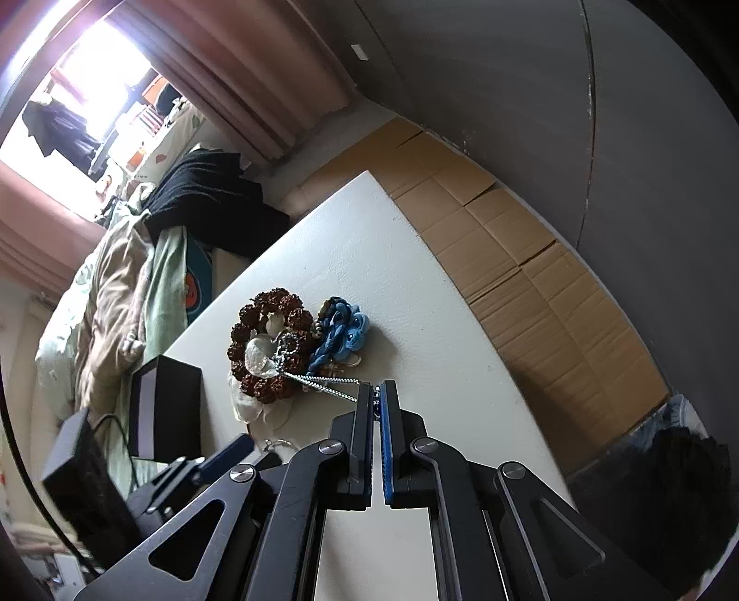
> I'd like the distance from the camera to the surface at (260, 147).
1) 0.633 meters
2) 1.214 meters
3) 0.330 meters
2) 1.214 meters
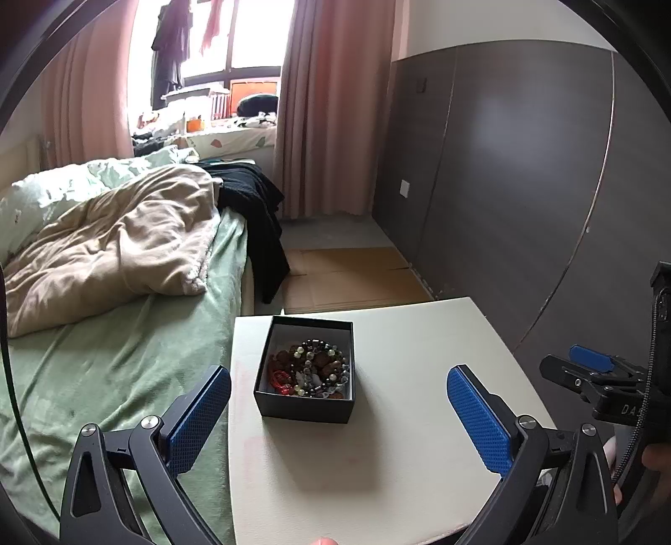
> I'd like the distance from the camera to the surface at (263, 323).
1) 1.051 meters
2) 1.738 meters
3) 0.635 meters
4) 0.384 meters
4) 0.384 meters
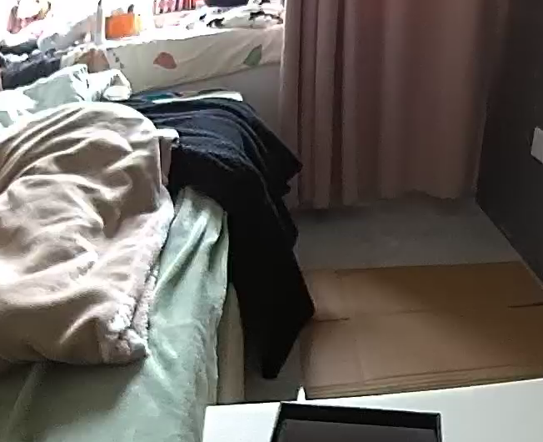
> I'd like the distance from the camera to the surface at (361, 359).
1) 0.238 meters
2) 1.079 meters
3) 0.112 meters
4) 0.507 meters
2) 1.079 meters
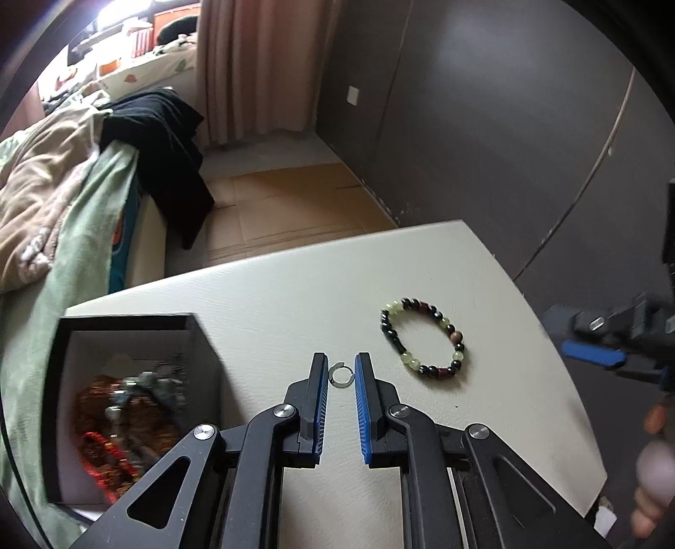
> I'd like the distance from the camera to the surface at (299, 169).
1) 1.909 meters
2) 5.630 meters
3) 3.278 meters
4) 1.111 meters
4) 1.111 meters
